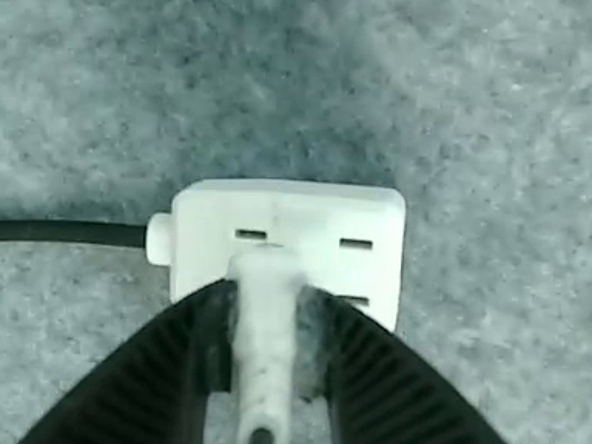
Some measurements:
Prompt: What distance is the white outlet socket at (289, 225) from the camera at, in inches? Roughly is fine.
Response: 6 in

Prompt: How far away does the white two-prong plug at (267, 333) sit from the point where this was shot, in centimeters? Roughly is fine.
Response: 12 cm

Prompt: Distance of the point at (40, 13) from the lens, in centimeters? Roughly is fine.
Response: 15 cm

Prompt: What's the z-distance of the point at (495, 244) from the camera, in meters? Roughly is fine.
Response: 0.16 m

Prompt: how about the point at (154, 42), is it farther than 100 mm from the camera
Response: Yes

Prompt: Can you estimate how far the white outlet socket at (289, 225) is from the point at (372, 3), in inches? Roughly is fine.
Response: 2 in

